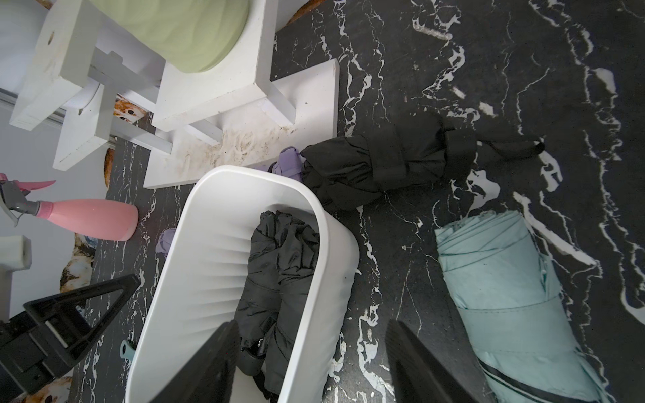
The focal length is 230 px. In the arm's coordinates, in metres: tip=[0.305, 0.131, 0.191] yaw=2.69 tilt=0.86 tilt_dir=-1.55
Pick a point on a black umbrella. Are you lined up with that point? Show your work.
Black umbrella: at (417, 153)
Spot straight below the gripper: (391, 297)
Gap right in the picture: about 0.044 m
Gap up in the picture: about 0.128 m
Picture right, in the arm's axes = (cos(yaw), sin(yaw)) = (cos(2.69), sin(2.69)) = (-0.900, 0.436)
Picture up, in the arm's axes = (-sin(yaw), cos(yaw)) = (-0.436, -0.900)
Move = gap right * picture right + gap up * picture up = 0.044 * (-0.900, 0.436) + 0.128 * (-0.436, -0.900) = (-0.095, -0.096) m
New position = tip + move = (0.305, 0.131) + (-0.095, -0.096) = (0.210, 0.035) m
Distance to move = sqrt((-0.095)^2 + (-0.096)^2) = 0.135 m
Lined up (within 0.02 m)? 0.135 >= 0.02, so no
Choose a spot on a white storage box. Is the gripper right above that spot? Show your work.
White storage box: at (202, 279)
Spot straight below the gripper: (391, 297)
Gap right in the picture: about -0.190 m
Gap up in the picture: about 0.017 m
Picture right, in the arm's axes = (cos(yaw), sin(yaw)) = (cos(2.69), sin(2.69)) = (-0.900, 0.436)
Picture up, in the arm's axes = (-sin(yaw), cos(yaw)) = (-0.436, -0.900)
Move = gap right * picture right + gap up * picture up = -0.190 * (-0.900, 0.436) + 0.017 * (-0.436, -0.900) = (0.164, -0.098) m
New position = tip + move = (0.305, 0.131) + (0.164, -0.098) = (0.469, 0.033) m
Distance to move = sqrt(0.164^2 + (-0.098)^2) = 0.191 m
Lined up (within 0.02 m)? 0.191 >= 0.02, so no
